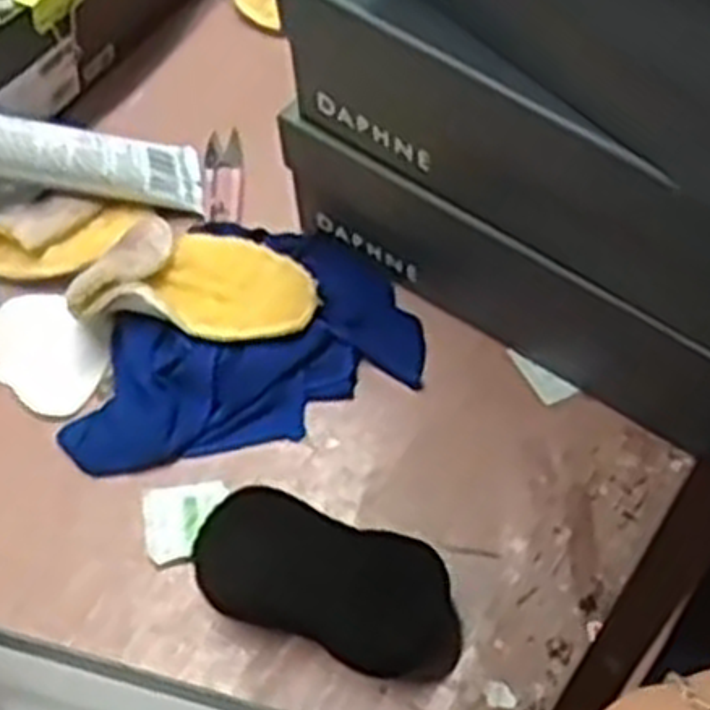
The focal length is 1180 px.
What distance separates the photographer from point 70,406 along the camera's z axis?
0.67m

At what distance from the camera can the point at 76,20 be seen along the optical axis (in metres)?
0.74

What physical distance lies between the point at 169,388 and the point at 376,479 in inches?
4.85

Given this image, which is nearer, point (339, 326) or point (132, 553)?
point (132, 553)

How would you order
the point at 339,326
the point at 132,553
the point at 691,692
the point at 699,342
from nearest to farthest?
the point at 691,692 → the point at 699,342 → the point at 132,553 → the point at 339,326

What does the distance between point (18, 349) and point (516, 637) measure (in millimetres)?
322

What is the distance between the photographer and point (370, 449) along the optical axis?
650 millimetres

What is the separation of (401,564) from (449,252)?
0.17m

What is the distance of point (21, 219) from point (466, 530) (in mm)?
314

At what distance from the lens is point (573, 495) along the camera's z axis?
0.62 meters

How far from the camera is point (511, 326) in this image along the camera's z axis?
65.6cm

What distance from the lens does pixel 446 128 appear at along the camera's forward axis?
575 millimetres

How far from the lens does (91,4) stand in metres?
0.74

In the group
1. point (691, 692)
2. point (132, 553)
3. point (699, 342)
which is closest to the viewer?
point (691, 692)

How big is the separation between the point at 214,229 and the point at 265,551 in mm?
205

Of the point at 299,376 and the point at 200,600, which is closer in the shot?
the point at 200,600

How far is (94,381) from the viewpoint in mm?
675

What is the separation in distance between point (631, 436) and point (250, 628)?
0.746 feet

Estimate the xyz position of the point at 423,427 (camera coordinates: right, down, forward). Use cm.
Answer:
(3.8, 4.0, 65.6)

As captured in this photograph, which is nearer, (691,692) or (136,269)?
(691,692)

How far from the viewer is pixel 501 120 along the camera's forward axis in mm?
540

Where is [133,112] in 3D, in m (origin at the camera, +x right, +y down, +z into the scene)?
(-0.141, -0.156, 0.797)

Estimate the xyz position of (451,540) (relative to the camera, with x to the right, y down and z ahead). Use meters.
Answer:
(0.050, 0.097, 0.611)
